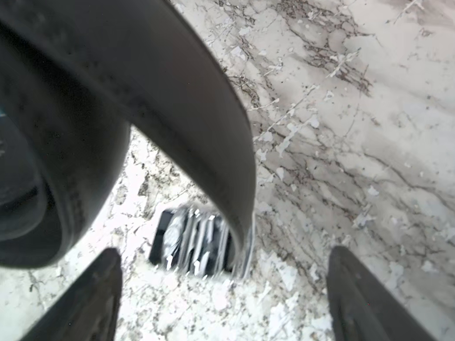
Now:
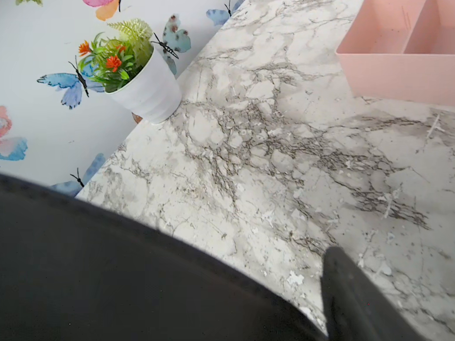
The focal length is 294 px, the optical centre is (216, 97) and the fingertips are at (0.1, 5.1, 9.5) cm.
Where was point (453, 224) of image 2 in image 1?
[394, 97]
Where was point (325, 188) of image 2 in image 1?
[277, 34]
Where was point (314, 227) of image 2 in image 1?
[253, 69]
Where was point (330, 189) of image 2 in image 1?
[282, 36]
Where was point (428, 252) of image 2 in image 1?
[361, 116]
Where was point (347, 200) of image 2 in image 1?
[297, 51]
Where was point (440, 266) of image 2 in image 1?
[368, 130]
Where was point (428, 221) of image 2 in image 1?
[371, 89]
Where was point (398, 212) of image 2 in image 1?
[345, 74]
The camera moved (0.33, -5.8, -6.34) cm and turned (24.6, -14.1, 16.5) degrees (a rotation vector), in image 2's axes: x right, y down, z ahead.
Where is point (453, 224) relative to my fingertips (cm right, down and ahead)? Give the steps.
In image 1: (394, 97)
Lens distortion: small
With the camera's turn undone = (394, 97) rotated by (-24.6, 14.1, -16.5) degrees = (540, 164)
Shift in x = 540 - 453 = 87 px
Pixels from centre = 540 - 216 = 324 px
Depth = (focal length · move right - pixels from centre · move ahead) / shift = (294 · 0.33 - 324 · (-6.34)) / 87 = (97.02 - (-2054.16)) / 87 = 2151.18 / 87 = 24.7 cm
Right of the camera ≈ 19.9 cm
Down from the camera ≈ 10.0 cm
From the fingertips = (right, down, depth) - fingertips = (19.9, 10.0, 24.7) - (0.1, 5.1, 9.5) = (19.8, 4.9, 15.2) cm
If I closed now, would that point be between the fingertips? no
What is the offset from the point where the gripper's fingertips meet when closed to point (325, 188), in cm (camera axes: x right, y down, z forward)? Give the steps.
In image 1: (277, 34)
Lens distortion: small, but non-square pixels can throw off triangulation
Depth by eye ≈ 32.8 cm
Right of the camera ≈ 12.1 cm
Down from the camera ≈ 9.5 cm
From the fingertips = (right, down, depth) - fingertips = (12.1, 9.5, 32.8) - (0.1, 5.1, 9.5) = (12.0, 4.4, 23.3) cm
If I closed now, would that point be between the fingertips? no
